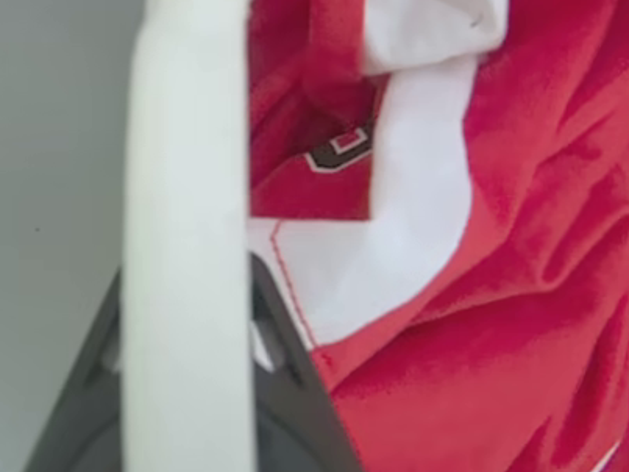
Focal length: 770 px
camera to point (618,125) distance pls The camera is 16 cm from point (618,125).
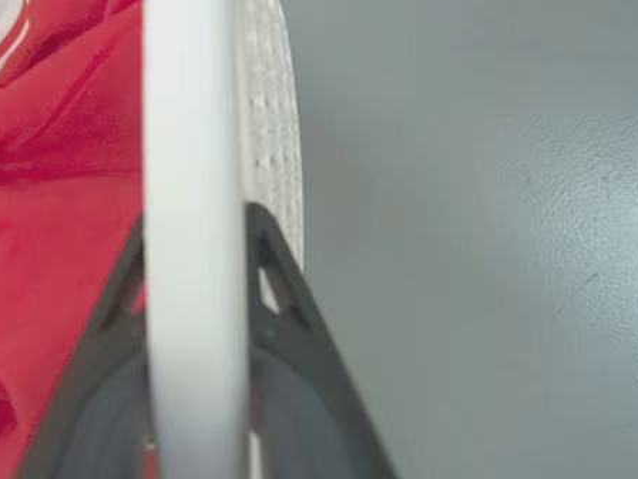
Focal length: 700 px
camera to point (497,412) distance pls The camera is 34 cm from point (497,412).
